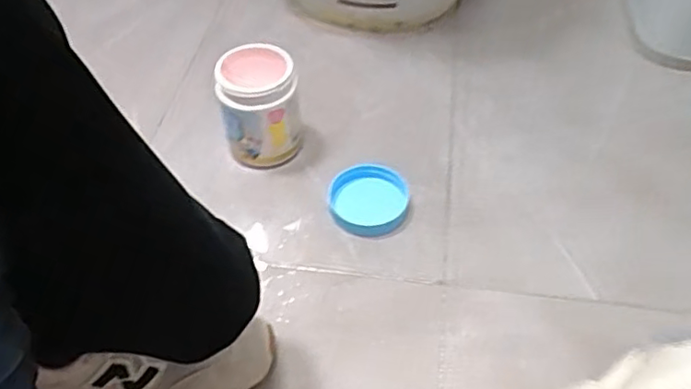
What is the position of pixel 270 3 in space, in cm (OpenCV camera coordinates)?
(-12.0, -30.6, 96.6)

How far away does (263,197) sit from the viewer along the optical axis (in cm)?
71.5

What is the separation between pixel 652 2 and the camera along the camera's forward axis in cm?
83.9

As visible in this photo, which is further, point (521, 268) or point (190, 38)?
point (190, 38)

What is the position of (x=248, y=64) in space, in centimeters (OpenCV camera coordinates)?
(-11.4, -15.3, 71.1)

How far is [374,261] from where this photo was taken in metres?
0.674

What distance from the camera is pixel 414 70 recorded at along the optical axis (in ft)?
2.835

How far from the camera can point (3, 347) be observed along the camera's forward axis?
25.4 cm

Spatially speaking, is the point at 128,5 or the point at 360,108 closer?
the point at 360,108

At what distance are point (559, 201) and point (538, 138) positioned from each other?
3.80 inches

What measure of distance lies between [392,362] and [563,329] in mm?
181

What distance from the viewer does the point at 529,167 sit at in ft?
2.458

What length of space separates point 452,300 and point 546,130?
279mm

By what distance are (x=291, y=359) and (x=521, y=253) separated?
0.282 m

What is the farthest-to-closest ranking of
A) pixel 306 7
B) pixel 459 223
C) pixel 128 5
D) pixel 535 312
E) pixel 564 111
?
pixel 128 5 > pixel 306 7 > pixel 564 111 > pixel 459 223 > pixel 535 312

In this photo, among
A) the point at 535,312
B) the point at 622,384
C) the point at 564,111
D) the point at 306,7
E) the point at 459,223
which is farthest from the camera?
the point at 306,7

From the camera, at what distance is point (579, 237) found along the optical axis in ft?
2.240

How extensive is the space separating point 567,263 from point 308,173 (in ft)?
1.092

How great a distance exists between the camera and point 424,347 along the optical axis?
60.9 centimetres

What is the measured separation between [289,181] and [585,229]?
35.6 cm

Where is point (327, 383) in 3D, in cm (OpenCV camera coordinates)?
(-1.7, 18.5, 58.6)

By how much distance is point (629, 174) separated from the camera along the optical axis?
2.365ft

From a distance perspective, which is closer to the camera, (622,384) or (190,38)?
(622,384)
